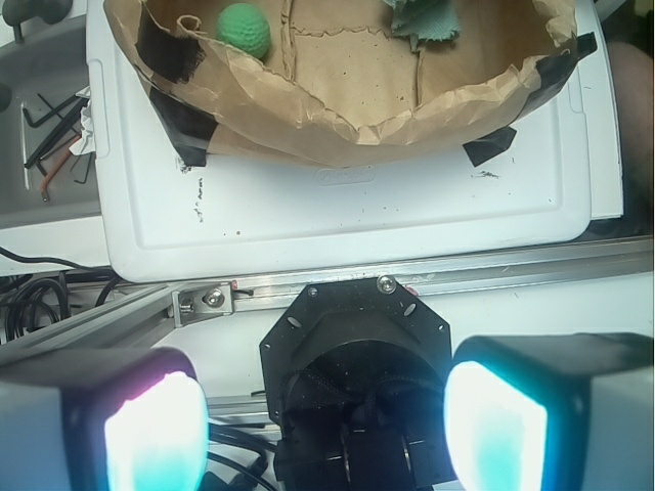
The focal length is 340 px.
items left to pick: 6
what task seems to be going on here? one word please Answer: sorting
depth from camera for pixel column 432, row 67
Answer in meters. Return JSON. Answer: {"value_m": 0.253}
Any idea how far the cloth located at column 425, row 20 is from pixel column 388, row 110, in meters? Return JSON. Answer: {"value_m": 0.074}
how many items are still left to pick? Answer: there are 6 items left to pick.
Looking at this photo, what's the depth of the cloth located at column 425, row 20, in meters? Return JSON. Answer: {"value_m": 0.246}
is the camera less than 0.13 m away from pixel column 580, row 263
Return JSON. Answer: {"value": false}
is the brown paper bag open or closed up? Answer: the paper bag is open at the top.
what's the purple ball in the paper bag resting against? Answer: the ball is green, not purple
